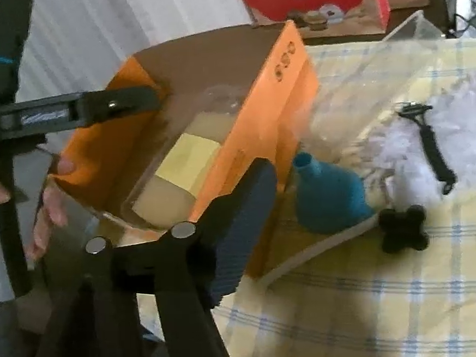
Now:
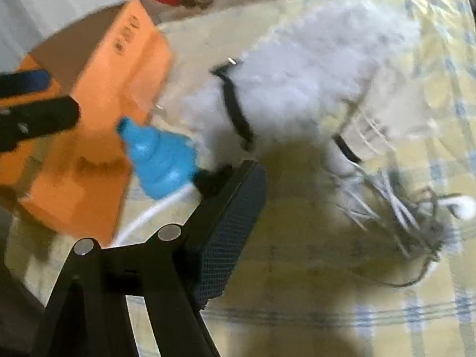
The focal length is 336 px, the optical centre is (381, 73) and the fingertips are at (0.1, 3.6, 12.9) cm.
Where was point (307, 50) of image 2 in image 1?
out of view
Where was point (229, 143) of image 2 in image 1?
[426, 186]
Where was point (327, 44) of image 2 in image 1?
out of view
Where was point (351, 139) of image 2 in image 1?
out of view
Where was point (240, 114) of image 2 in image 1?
[441, 159]
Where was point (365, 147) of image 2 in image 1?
out of view
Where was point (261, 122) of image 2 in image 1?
[462, 169]
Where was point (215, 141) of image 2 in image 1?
[409, 184]
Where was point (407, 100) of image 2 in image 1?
out of view
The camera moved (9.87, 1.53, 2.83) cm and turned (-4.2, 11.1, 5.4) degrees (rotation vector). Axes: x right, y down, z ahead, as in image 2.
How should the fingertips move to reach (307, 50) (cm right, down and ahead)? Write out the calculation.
Match in image 1: out of view, so can't triangulate
Estimated depth ≈ 24.1 cm
Right of the camera = (x − centre x) × depth / focal length = (307 − 381) × 24.1 / 336 = -5.3 cm
Down from the camera = (y − centre y) × depth / focal length = (50 − 73) × 24.1 / 336 = -1.6 cm
From the fingertips = (right, down, depth) − fingertips = (-5.3, -1.6, 24.1) − (0.1, 3.6, 12.9) = (-5.4, -5.2, 11.2) cm
Would closing now pinch that exact spot? no
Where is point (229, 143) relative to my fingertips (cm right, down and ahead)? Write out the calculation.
Match in image 1: (426, 186)
Lens distortion: too large to triangulate
Estimated depth ≈ 21.3 cm
Right of the camera ≈ -10.6 cm
Down from the camera ≈ 4.9 cm
From the fingertips = (right, down, depth) − fingertips = (-10.6, 4.9, 21.3) − (0.1, 3.6, 12.9) = (-10.7, 1.3, 8.4) cm
Would closing now pinch that exact spot? no
